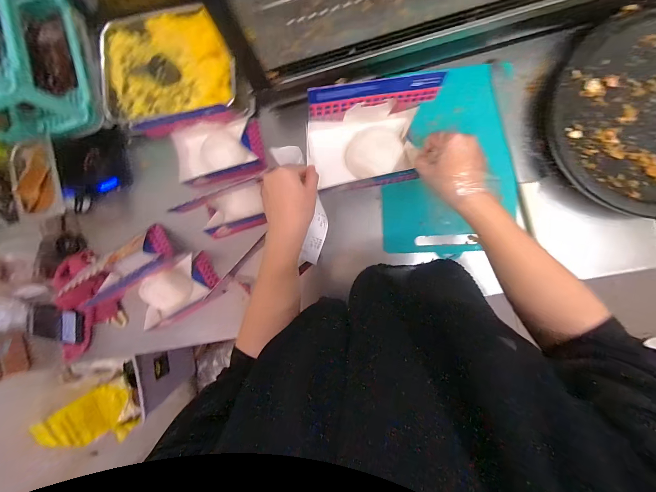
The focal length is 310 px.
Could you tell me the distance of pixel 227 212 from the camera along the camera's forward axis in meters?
0.671

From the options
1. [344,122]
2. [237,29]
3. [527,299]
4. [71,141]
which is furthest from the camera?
[71,141]

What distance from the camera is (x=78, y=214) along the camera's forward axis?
0.695 m

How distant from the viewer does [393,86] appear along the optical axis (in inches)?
15.60

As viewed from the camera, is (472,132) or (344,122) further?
(472,132)

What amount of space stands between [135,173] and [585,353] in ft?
2.989

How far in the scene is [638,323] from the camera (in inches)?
63.68

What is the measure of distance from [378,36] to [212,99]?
1.204 ft

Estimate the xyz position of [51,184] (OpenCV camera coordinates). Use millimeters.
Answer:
(-567, -126, 637)

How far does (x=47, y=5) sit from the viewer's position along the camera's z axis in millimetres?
649

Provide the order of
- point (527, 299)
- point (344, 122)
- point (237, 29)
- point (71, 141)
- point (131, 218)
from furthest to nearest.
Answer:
point (131, 218)
point (71, 141)
point (344, 122)
point (237, 29)
point (527, 299)

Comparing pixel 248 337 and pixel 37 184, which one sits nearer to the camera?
pixel 248 337

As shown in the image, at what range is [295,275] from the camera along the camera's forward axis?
17.55 inches

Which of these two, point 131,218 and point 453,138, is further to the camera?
point 131,218

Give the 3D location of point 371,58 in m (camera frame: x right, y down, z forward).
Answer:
(0.076, -0.330, 0.544)

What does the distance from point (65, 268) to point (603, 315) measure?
3.191 feet

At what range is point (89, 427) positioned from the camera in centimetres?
85.7

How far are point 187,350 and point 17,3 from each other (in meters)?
1.052

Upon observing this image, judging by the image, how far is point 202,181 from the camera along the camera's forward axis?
672 mm

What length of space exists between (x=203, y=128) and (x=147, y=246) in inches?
11.03

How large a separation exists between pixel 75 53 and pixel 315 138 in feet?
2.015

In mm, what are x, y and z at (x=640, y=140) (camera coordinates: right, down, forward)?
(537, -181, 536)

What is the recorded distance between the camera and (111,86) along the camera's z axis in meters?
0.683
